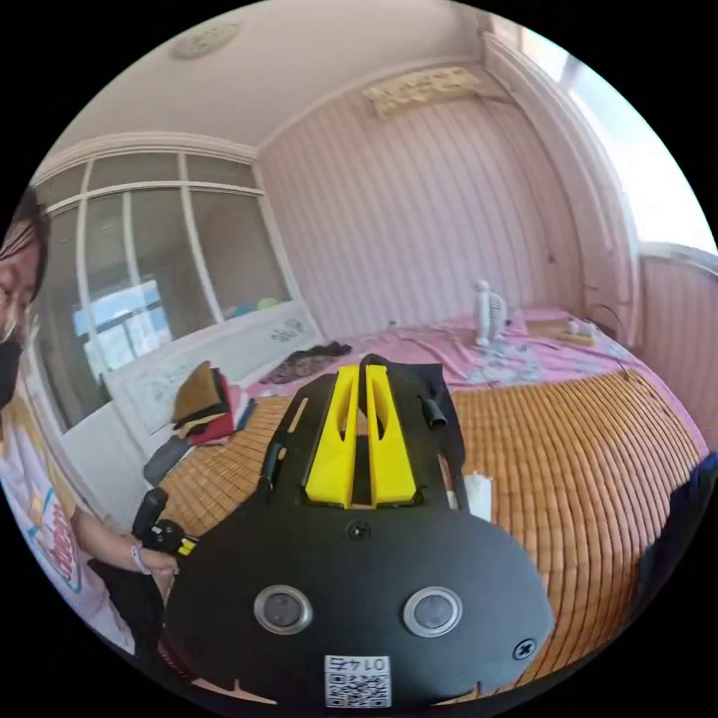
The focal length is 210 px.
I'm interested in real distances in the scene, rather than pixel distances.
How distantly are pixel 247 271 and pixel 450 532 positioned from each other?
2.393 metres

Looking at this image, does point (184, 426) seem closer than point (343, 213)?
Yes

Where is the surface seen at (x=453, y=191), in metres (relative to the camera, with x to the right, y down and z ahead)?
(0.802, -1.497, 1.330)

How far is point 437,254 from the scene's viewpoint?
1651 mm

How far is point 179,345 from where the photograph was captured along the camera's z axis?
121.7cm

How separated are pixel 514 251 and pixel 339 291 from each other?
176.1 centimetres

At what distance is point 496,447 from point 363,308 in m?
1.922

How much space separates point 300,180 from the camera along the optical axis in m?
1.688

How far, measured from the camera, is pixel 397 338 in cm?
171.0

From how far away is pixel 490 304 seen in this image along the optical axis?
3.262 ft

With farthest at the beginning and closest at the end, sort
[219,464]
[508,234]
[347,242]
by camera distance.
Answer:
1. [347,242]
2. [508,234]
3. [219,464]

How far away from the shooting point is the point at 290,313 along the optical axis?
2.171m

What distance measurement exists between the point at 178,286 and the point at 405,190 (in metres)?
2.113

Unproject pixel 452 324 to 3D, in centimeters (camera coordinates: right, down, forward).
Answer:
(77.9, -34.9, 166.7)

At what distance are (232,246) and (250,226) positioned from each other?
387 mm

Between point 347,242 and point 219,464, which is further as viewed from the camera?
point 347,242

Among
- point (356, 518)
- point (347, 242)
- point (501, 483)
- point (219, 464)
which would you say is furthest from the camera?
point (347, 242)

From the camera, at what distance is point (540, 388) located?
578 mm

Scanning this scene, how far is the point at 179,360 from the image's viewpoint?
1190mm

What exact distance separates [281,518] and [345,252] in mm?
2240

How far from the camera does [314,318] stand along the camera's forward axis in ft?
8.051

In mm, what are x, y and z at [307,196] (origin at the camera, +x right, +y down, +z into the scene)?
(-559, -1786, 1761)
